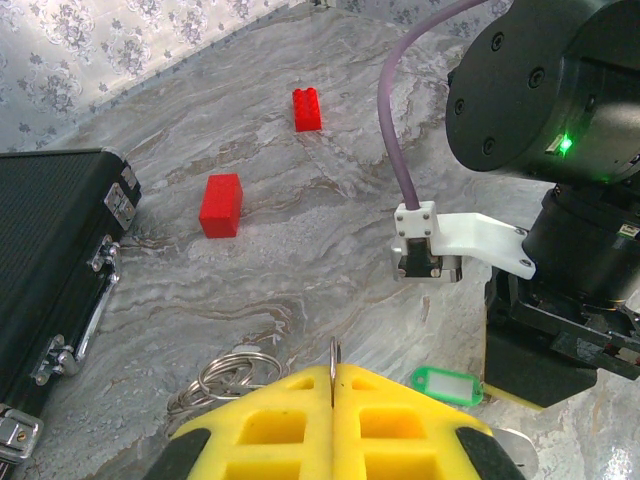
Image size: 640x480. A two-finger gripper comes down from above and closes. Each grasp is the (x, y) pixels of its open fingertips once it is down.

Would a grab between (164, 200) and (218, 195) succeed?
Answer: No

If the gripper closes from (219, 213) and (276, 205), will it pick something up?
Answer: No

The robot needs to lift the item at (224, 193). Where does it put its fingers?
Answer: [[188, 210], [263, 212]]

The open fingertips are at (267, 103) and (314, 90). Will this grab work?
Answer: No

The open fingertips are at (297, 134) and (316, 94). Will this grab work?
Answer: Yes

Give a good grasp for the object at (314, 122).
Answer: [[286, 115], [327, 111]]

